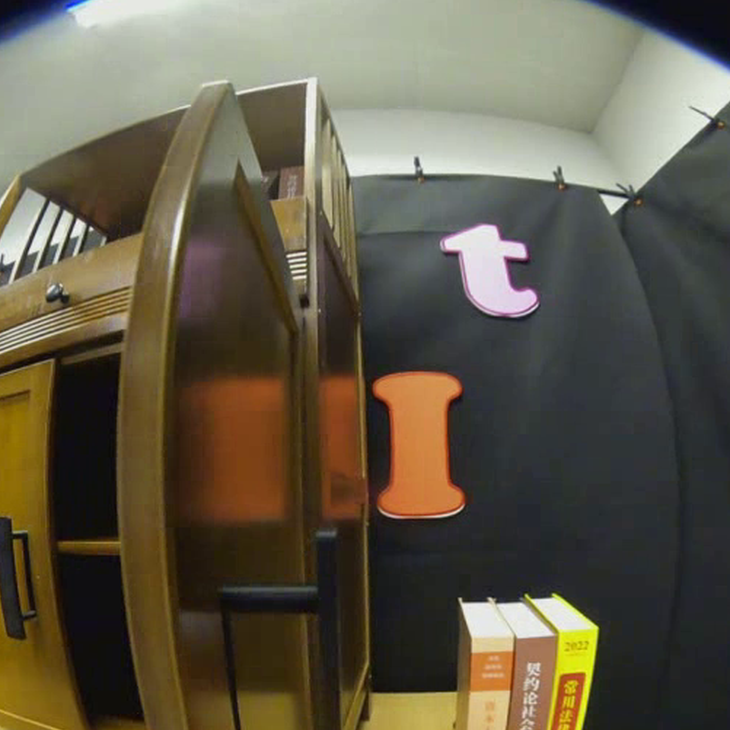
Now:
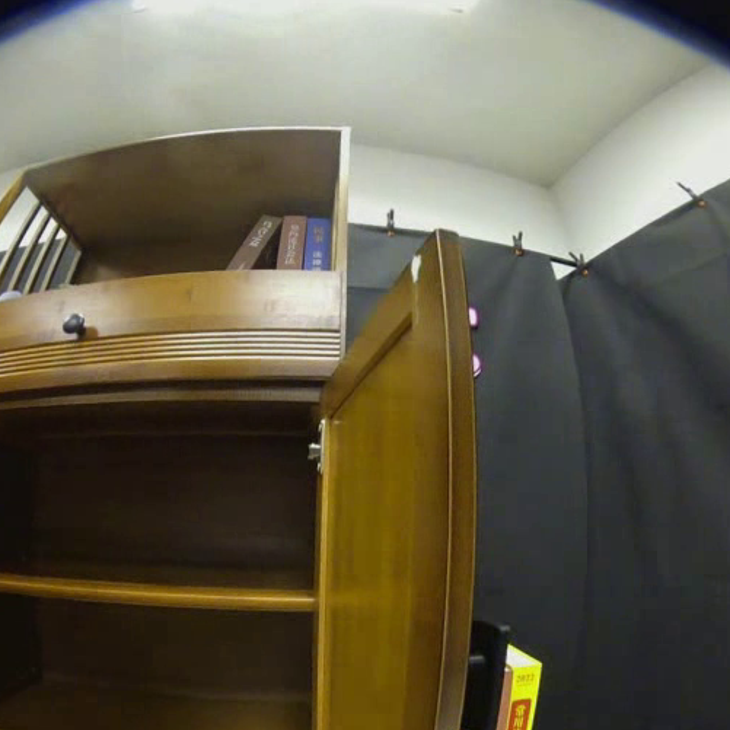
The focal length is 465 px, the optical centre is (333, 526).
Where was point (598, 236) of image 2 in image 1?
[643, 167]
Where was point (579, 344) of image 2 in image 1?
[646, 273]
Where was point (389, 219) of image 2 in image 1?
[416, 166]
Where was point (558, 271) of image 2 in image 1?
[610, 203]
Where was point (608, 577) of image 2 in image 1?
[703, 532]
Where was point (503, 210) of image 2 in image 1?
[541, 153]
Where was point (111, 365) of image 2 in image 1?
[94, 322]
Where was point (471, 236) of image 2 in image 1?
[511, 173]
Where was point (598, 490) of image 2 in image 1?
[686, 431]
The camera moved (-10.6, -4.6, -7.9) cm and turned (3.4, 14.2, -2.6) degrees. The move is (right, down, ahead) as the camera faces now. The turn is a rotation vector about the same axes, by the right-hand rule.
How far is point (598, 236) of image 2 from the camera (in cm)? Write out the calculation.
In image 1: (643, 167)
Lens distortion: too large to triangulate
Depth ~ 134.3 cm
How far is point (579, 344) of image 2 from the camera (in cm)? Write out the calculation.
In image 1: (646, 273)
Lens distortion: too large to triangulate
Depth ~ 106.6 cm
